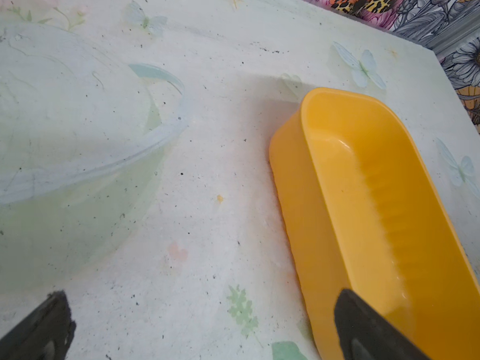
Q: Tell me whether the glossy yellow bin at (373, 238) is left or right of the end effector.
A: Right
Q: How far to go forward till I'm level with the glossy yellow bin?
A: 0.172 m
